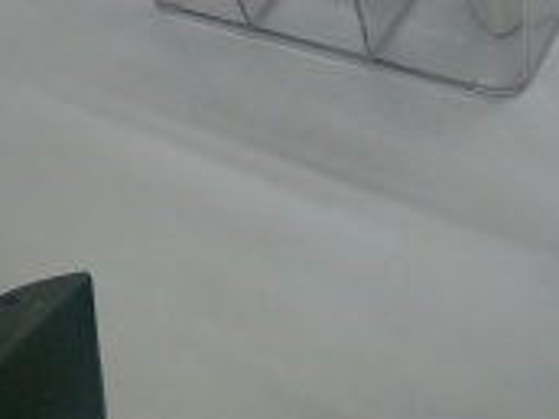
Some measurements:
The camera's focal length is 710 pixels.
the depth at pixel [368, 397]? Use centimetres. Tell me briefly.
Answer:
I'd estimate 14.6 cm.
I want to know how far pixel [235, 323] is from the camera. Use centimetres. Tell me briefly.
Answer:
Looks like 16.6 cm.
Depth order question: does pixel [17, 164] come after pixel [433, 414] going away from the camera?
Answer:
Yes.
